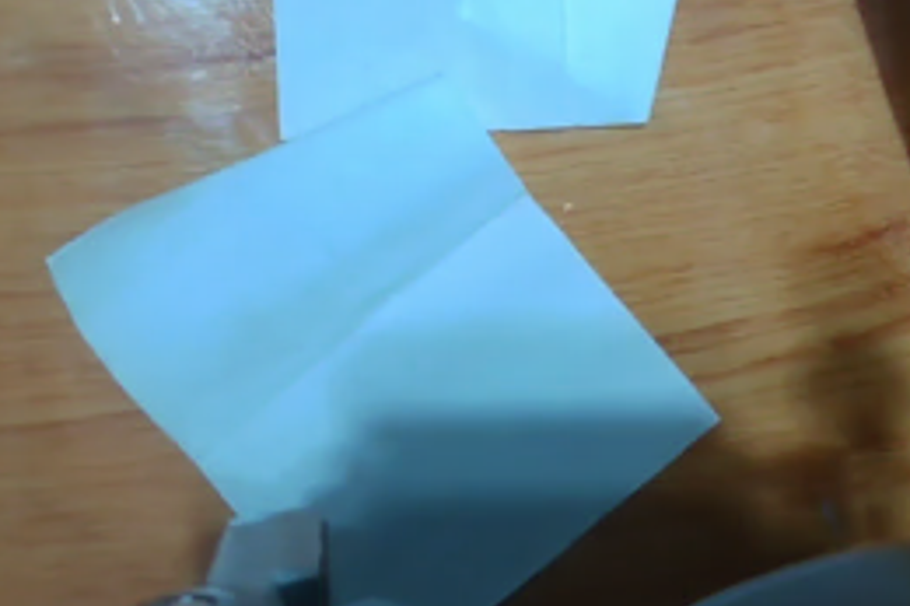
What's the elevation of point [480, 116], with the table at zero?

It's 0.0 cm up.

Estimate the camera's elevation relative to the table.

The camera is at 42.7 cm.

